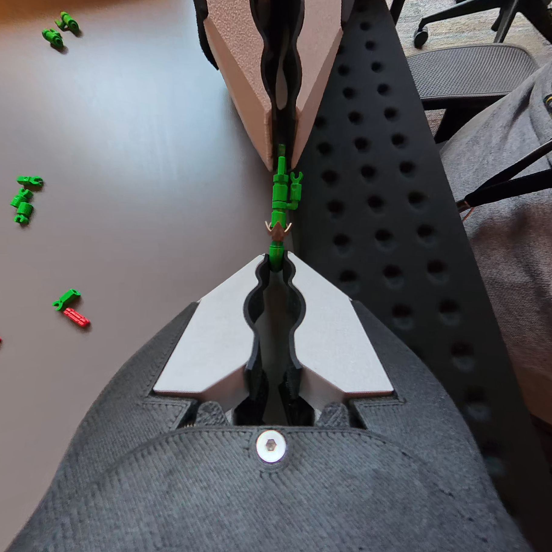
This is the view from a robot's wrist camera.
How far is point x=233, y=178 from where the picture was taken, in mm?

The depth is 174 mm.

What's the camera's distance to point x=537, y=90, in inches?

I'd estimate 7.1 in.

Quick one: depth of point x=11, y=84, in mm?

Roughly 199 mm from the viewpoint.

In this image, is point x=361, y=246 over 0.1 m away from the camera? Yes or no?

Yes.

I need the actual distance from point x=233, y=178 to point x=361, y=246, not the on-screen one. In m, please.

The distance is about 0.101 m.

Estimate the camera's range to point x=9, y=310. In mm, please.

Its depth is about 150 mm.

